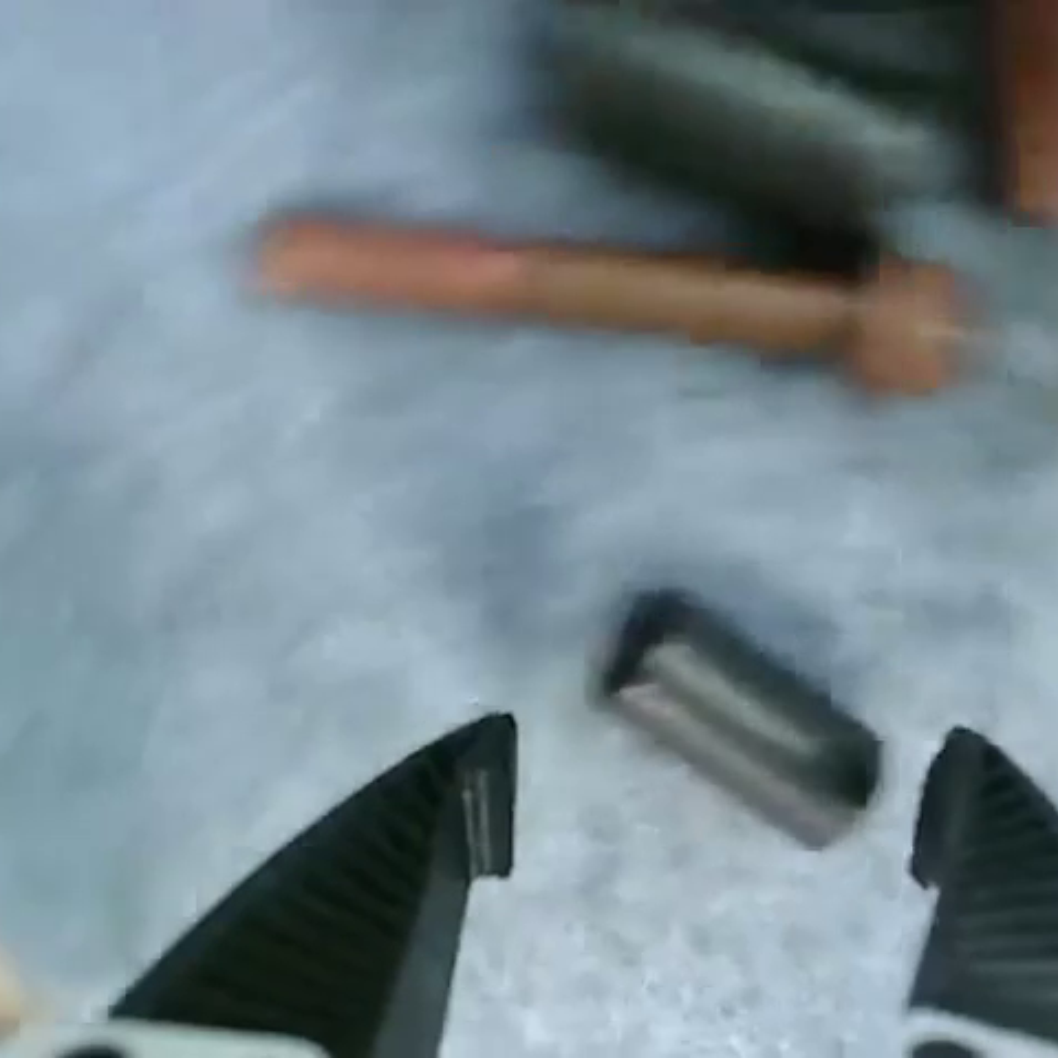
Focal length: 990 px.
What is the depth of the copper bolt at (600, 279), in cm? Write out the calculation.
Actual size ≈ 7.8 cm
Edge pixels: (263, 226), (966, 337)
Size in pixels = √((966 − 263)² + (337 − 226)²) = 712 px
Depth = focal length × actual size ÷ size in pixels = 990 × 7.8 ÷ 712 = 10.8 cm
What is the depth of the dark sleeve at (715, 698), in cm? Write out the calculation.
Actual size ≈ 3.9 cm
Edge pixels: (618, 630), (866, 805)
Size in pixels = √((866 − 618)² + (805 − 630)²) = 304 px
Depth = focal length × actual size ÷ size in pixels = 990 × 3.9 ÷ 304 = 12.7 cm
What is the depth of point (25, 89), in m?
0.11
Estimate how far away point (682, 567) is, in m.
0.13
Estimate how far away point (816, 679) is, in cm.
13.7
